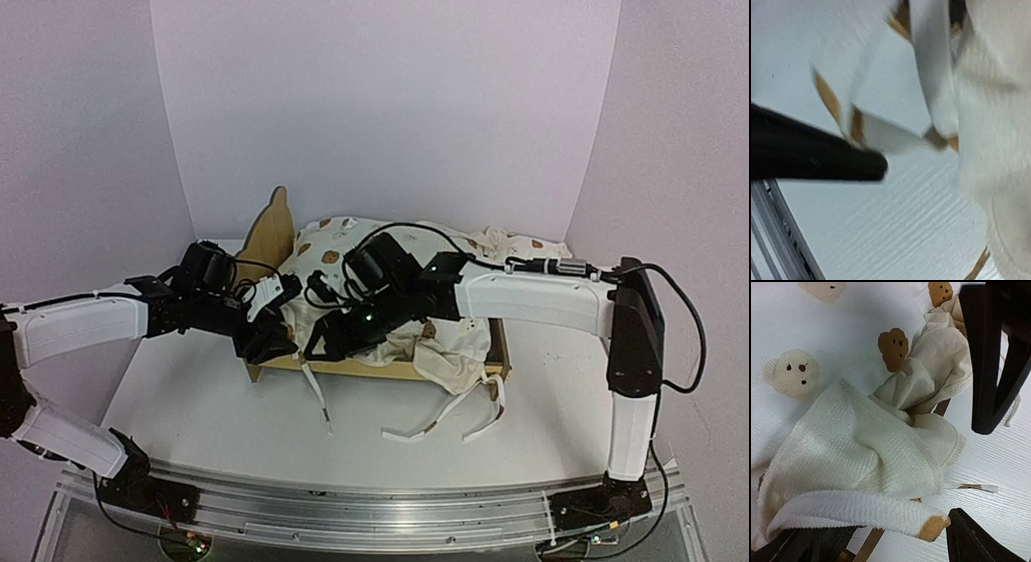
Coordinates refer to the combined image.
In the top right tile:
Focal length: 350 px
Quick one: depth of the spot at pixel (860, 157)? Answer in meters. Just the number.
0.113
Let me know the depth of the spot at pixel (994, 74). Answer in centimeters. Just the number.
9.6
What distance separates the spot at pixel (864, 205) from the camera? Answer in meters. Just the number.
0.291
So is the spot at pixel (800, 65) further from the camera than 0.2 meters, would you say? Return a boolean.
true
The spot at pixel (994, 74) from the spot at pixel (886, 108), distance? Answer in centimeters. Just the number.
20.0
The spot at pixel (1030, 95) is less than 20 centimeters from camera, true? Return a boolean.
true
